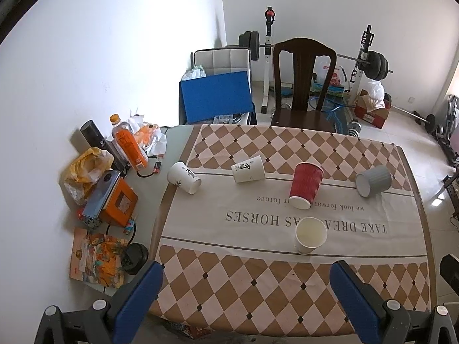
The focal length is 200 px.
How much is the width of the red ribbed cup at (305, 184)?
7.5 cm
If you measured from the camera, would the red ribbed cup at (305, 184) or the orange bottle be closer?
The red ribbed cup
